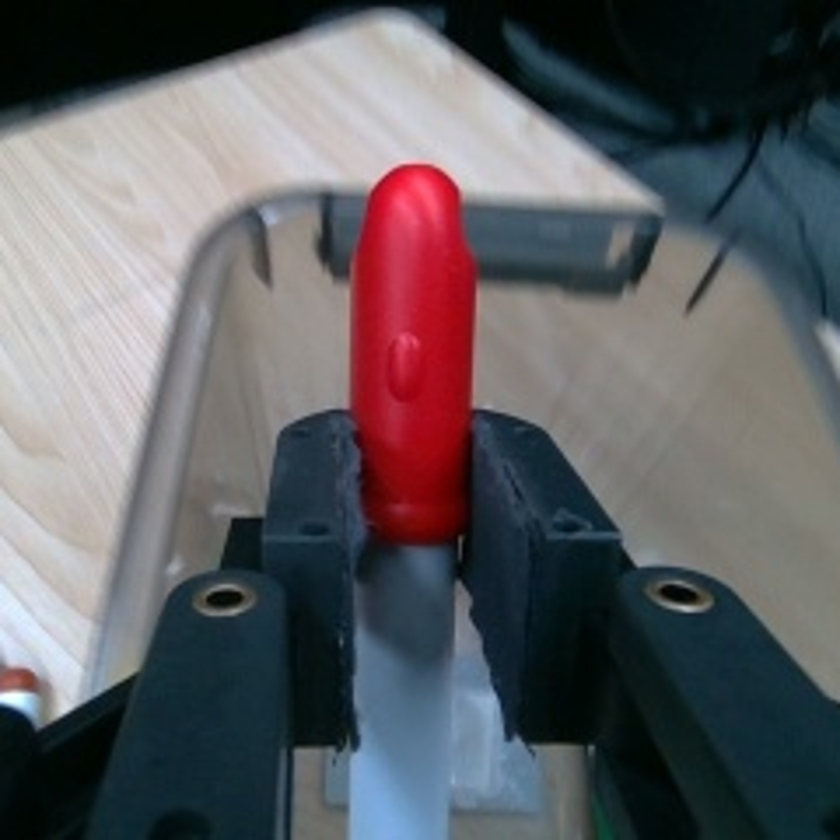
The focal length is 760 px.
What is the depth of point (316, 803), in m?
0.242
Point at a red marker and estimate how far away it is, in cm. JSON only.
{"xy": [414, 264], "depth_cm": 9.6}
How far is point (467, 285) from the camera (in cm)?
9.9
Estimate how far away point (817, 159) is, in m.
1.510
